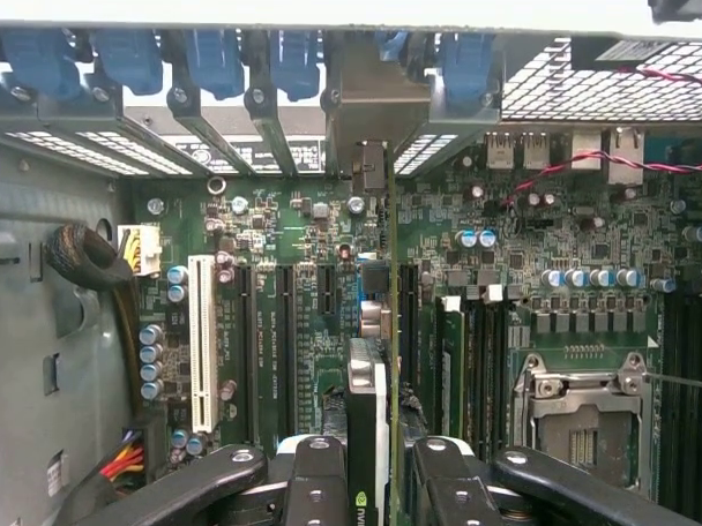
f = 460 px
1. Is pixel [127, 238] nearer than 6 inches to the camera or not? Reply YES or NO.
NO
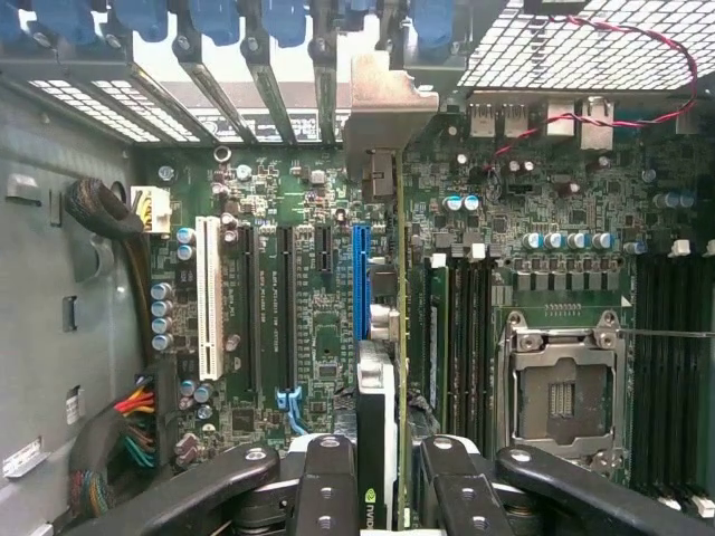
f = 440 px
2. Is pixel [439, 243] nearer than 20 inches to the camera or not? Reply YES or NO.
YES
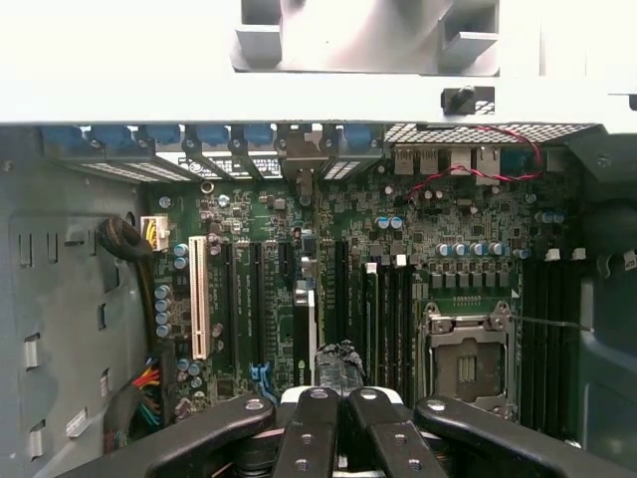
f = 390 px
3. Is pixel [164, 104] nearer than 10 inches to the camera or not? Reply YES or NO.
YES
